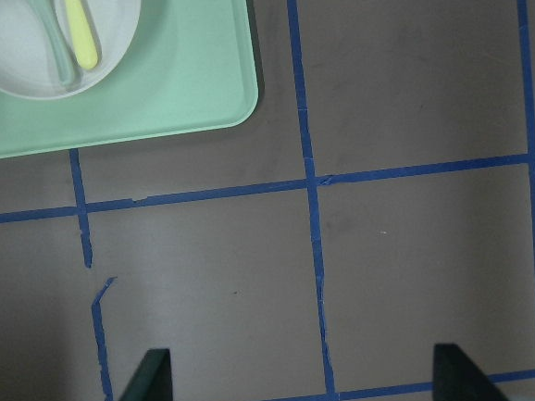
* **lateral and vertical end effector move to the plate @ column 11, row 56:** left 10.7 in, then up 6.8 in
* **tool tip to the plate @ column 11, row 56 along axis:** 11.2 in
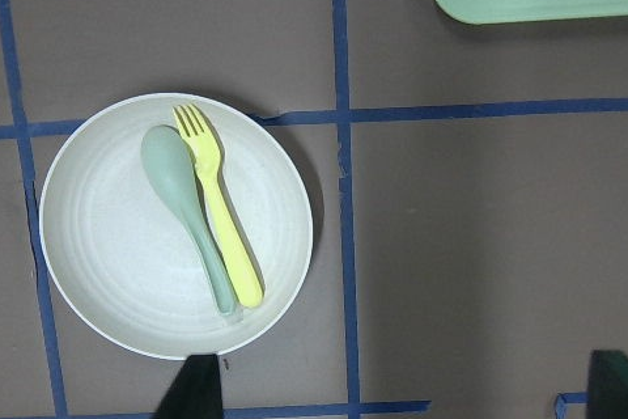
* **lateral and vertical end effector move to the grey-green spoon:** left 6.1 in, then up 1.0 in
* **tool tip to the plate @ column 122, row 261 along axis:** 11.7 in
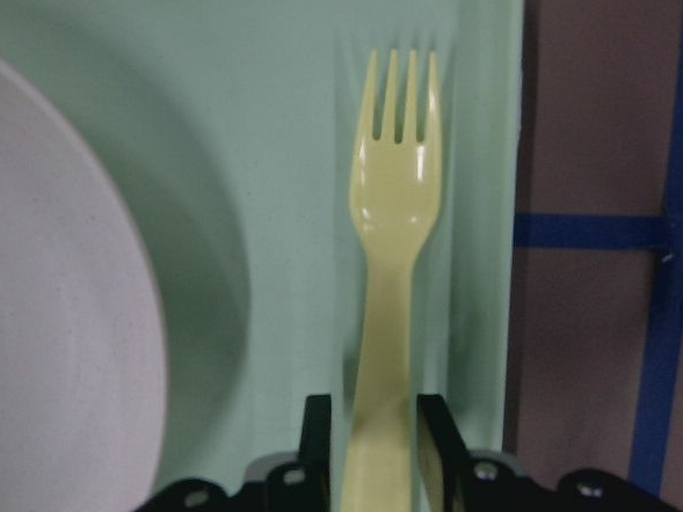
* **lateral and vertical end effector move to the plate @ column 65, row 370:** left 3.9 in, then up 0.5 in
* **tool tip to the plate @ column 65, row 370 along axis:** 0.6 in
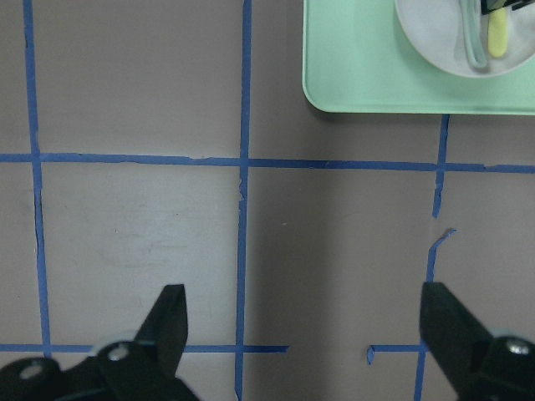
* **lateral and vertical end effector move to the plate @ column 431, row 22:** right 6.2 in, then up 6.8 in
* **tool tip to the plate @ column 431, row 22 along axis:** 12.7 in
